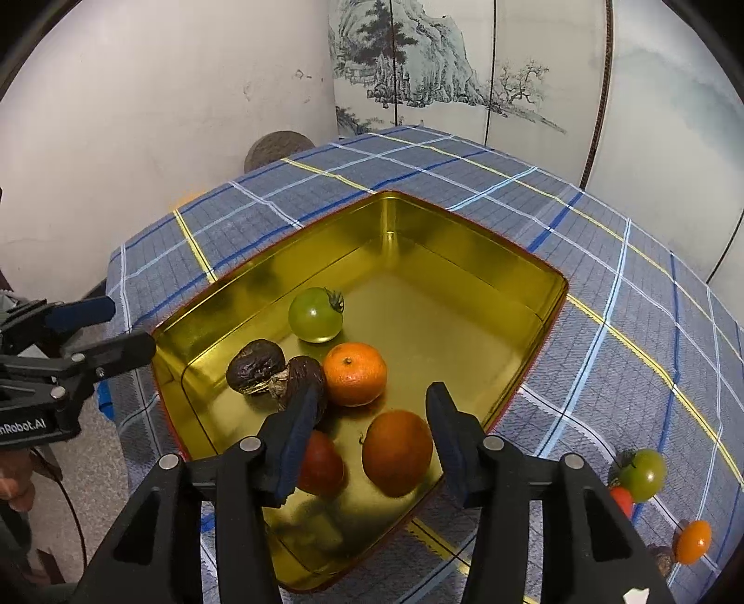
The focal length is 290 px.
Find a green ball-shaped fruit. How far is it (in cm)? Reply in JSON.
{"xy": [316, 309], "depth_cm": 17.6}
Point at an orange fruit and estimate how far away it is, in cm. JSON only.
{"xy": [355, 370], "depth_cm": 15.0}
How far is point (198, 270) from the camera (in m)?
0.261
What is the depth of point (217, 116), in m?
1.069
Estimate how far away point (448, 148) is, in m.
0.465
